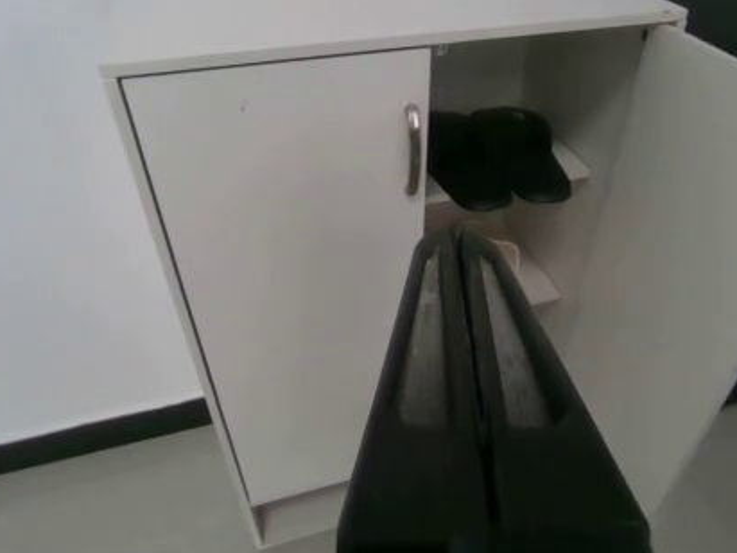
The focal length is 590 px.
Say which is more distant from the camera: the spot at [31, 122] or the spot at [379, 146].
The spot at [31, 122].

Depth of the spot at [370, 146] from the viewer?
Roughly 47.2 cm.

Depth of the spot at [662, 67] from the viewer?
Roughly 50.7 cm.

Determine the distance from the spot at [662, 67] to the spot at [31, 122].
Roughly 64.3 cm.

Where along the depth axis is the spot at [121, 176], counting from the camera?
Roughly 70.8 cm.

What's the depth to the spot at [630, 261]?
Roughly 64.7 cm.

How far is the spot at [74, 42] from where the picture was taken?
Roughly 61.1 cm.

